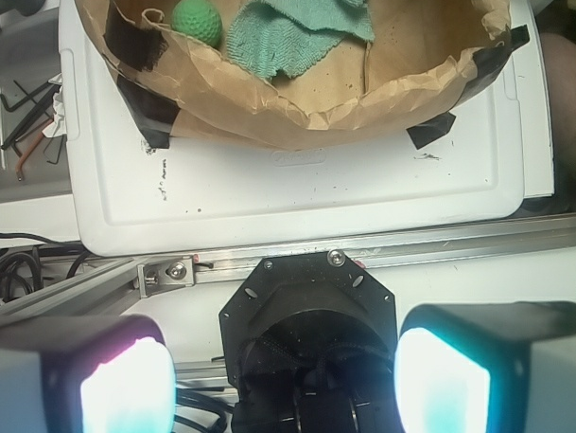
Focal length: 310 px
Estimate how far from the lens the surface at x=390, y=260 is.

Roughly 280 millimeters.

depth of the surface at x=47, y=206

The depth is 317 millimeters.

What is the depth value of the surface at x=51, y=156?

It's 362 millimeters away.

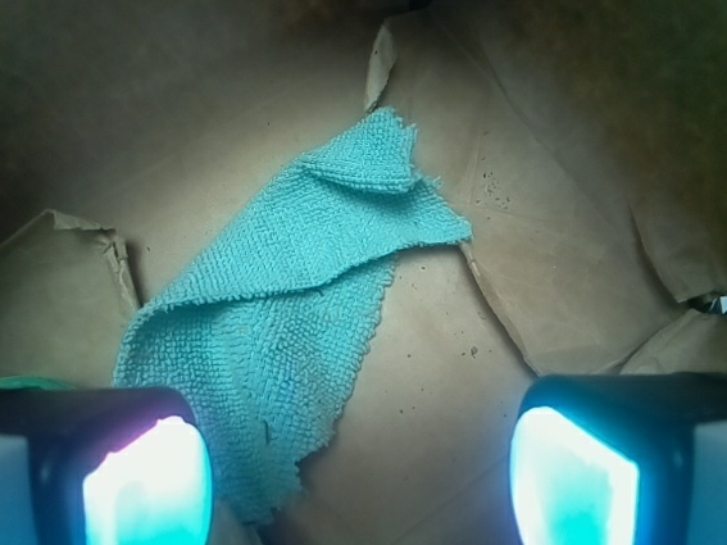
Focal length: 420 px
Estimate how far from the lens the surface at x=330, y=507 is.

Roughly 134 millimeters.

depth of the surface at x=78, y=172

The depth is 140 millimeters.

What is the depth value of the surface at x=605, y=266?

It's 154 millimeters away.

